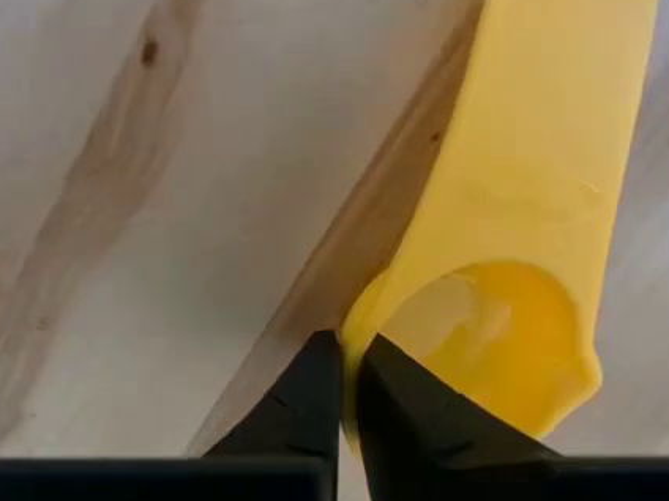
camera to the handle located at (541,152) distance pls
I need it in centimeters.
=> 9.1
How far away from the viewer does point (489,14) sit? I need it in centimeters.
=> 8.7
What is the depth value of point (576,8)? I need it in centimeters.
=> 8.9
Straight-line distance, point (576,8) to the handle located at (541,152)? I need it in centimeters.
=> 2.4
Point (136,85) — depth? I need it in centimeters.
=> 8.0
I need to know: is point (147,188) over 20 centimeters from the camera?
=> no
